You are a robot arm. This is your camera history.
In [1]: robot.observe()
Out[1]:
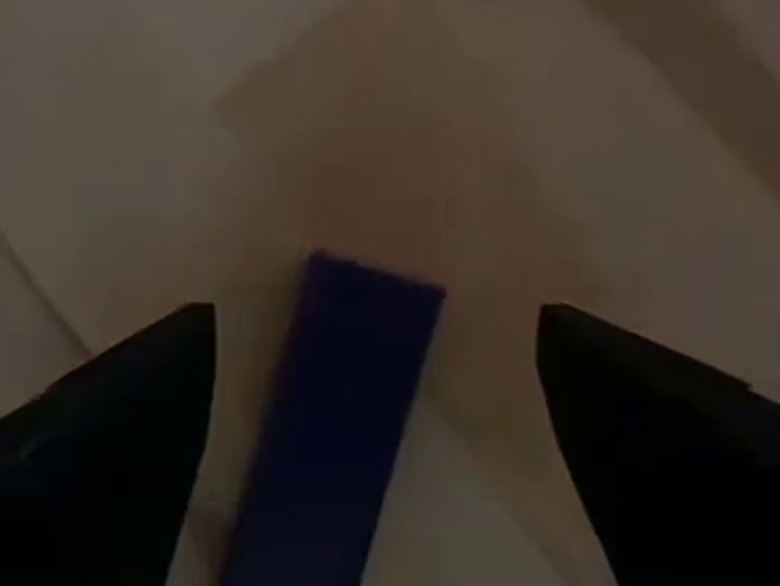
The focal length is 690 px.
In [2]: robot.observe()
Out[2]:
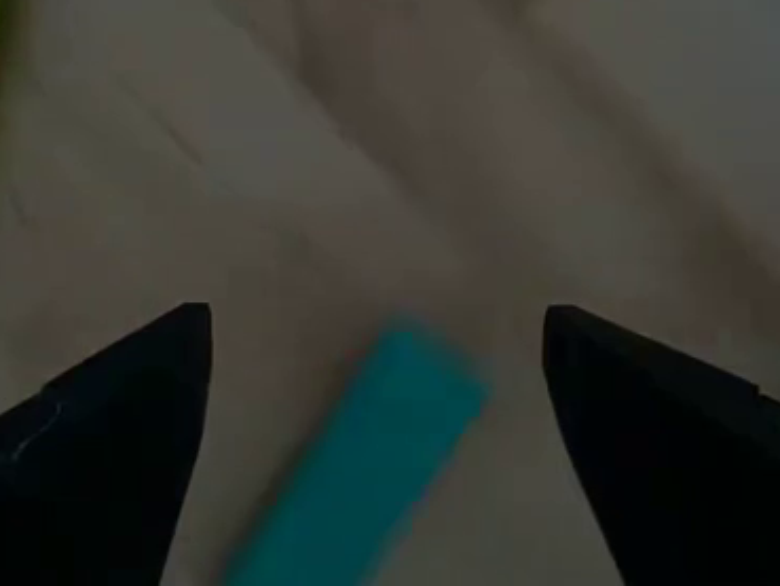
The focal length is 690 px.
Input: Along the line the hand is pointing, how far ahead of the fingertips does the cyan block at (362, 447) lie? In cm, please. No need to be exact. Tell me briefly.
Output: About 2 centimeters, forward only.
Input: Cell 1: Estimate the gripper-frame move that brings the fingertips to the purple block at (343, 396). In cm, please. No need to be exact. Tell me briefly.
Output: 1 centimeter to the left, 2 centimeters down and 1 centimeter forward in the hand's frame.
